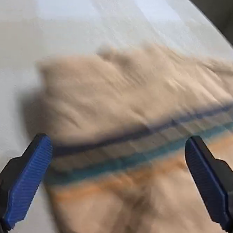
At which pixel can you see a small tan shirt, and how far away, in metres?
(158, 140), 0.157 metres

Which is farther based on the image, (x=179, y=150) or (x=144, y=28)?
(x=144, y=28)

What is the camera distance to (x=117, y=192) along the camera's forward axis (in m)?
0.137

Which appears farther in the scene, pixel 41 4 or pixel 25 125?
pixel 41 4

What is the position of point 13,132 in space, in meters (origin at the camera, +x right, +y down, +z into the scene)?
(-0.081, 0.015, 0.157)

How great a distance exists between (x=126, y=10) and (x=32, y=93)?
0.208m

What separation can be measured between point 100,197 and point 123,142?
1.60 inches

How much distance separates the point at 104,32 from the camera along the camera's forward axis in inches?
10.19

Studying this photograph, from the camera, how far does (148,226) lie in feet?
0.410

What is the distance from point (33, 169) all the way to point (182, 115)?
0.127 m

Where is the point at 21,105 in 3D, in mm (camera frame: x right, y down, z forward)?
(-81, -7, 171)

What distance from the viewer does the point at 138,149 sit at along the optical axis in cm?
14.9

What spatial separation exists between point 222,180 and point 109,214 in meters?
0.079

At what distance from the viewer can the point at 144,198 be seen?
0.445 ft

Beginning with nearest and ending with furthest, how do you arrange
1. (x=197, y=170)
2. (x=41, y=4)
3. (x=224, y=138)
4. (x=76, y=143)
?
(x=197, y=170)
(x=76, y=143)
(x=224, y=138)
(x=41, y=4)

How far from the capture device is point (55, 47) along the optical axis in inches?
8.59

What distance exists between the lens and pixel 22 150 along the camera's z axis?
153mm

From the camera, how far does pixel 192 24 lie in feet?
1.151
